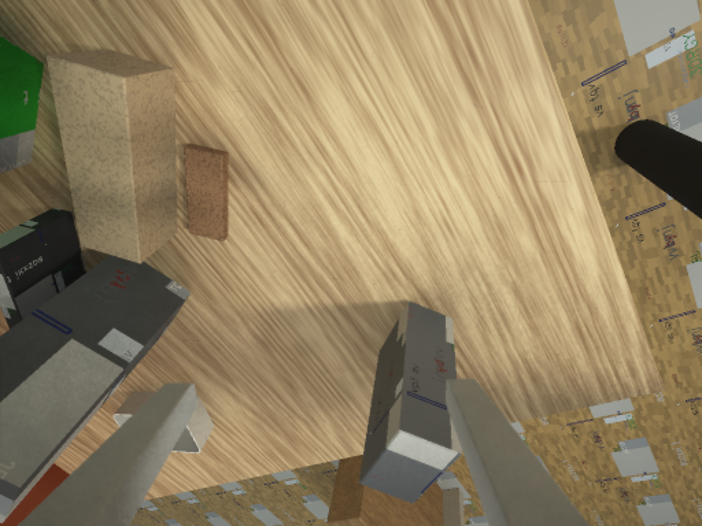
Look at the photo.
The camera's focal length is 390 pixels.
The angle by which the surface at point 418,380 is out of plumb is 0 deg.
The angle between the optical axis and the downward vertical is 33 deg.
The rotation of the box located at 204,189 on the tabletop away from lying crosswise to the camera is 80 deg.
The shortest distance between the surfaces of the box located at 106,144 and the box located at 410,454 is 17.5 cm.
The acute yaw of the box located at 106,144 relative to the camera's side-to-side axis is 77 deg.
